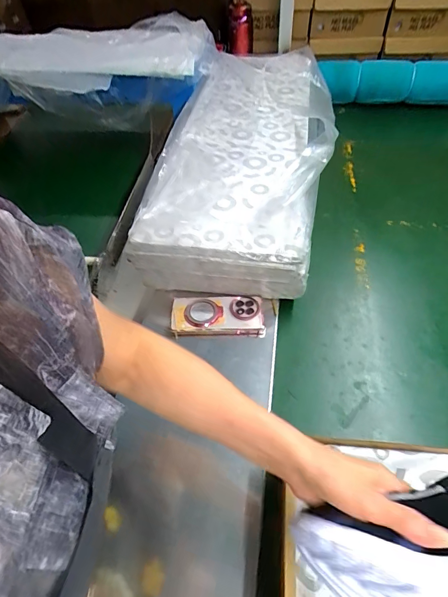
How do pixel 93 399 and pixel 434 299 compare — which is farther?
pixel 434 299

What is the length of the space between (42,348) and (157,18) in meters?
1.21

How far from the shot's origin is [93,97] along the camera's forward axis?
3.432 feet

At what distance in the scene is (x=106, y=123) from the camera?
3.601 feet

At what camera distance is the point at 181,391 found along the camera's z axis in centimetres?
35.9

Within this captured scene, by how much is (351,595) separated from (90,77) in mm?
1214

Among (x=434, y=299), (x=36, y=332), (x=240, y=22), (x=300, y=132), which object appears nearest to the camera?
(x=36, y=332)

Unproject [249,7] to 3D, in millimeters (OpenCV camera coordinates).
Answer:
(76, -884, 1115)

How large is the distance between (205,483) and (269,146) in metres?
0.67

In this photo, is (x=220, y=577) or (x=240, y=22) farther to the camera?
(x=240, y=22)

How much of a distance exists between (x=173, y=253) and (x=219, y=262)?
80 mm

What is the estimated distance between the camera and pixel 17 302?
0.21 m

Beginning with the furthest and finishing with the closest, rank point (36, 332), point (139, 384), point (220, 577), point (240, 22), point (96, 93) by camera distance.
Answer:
point (240, 22), point (96, 93), point (220, 577), point (139, 384), point (36, 332)

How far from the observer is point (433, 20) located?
1.05 metres

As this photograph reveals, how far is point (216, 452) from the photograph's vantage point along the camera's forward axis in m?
0.63

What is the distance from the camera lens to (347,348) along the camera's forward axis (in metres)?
0.63

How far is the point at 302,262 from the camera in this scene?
599 millimetres

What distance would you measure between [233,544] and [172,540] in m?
0.10

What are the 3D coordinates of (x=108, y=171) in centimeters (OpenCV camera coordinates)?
(-36.8, -40.3, 116.6)

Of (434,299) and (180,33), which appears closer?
(434,299)

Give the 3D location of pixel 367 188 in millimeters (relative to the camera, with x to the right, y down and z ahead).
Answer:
(345, -264, 883)

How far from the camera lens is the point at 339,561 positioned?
0.29 m

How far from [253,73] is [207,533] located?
111.1cm
